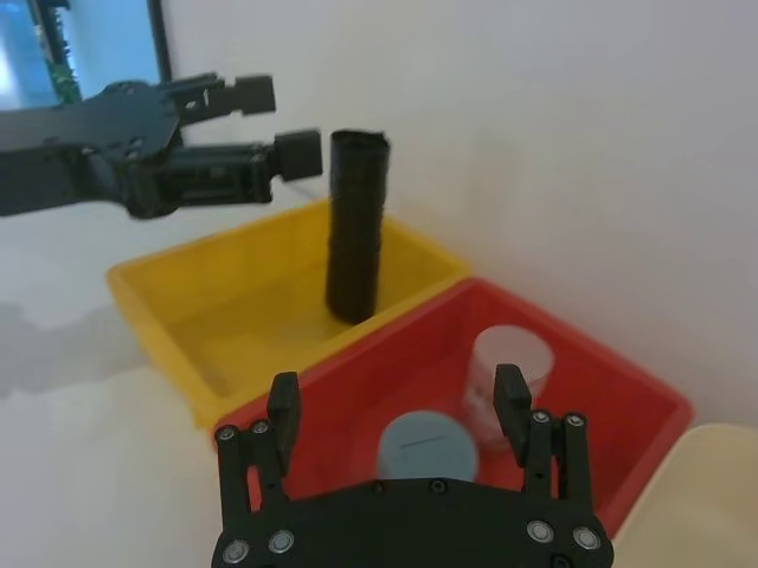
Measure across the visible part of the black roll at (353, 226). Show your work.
Real size: about 3.9 cm
Endpoints: (329, 226), (380, 228)
Size in the image = sqrt((380 - 329)^2 + (228 - 226)^2) = 51 px
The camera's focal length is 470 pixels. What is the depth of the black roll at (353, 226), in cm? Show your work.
Distance = focal length * real size / size in the image = 470 * 3.9 / 51 = 35.9 cm
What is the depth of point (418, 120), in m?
0.44
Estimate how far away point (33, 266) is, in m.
0.45
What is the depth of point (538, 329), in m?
0.34
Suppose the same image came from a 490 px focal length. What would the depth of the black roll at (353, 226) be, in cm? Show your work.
Distance = focal length * real size / size in the image = 490 * 3.9 / 51 = 37.5 cm
